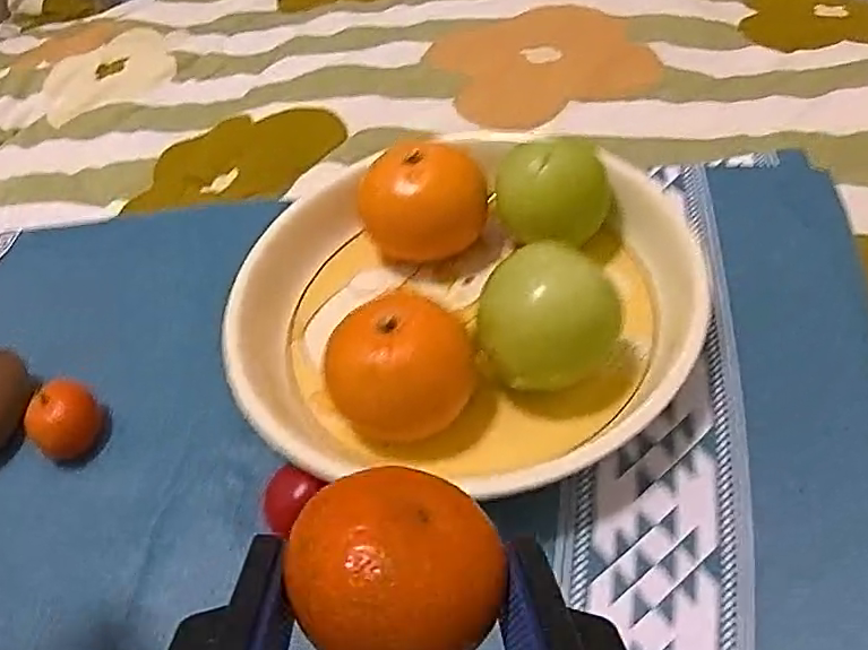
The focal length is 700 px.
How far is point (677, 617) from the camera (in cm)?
21.0
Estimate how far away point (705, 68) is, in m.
0.689
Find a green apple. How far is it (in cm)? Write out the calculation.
Position in the image: (549, 311)
Endpoints: (486, 354), (607, 278)
Size in pixels = sqrt((607 - 486)**2 + (354 - 278)**2) = 143 px
Actual size ~ 5.1 cm
Depth = focal length * actual size / size in pixels = 700 * 5.1 / 143 = 25.0 cm
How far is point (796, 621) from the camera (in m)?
0.195
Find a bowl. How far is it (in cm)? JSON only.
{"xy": [650, 256], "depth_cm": 28.6}
